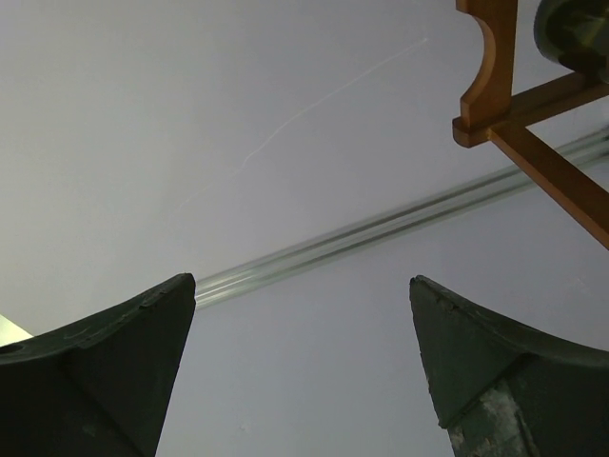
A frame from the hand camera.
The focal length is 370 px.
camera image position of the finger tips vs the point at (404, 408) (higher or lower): higher
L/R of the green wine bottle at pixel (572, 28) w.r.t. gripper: right
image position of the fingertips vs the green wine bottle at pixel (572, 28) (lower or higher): lower
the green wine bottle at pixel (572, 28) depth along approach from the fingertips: 0.191 m
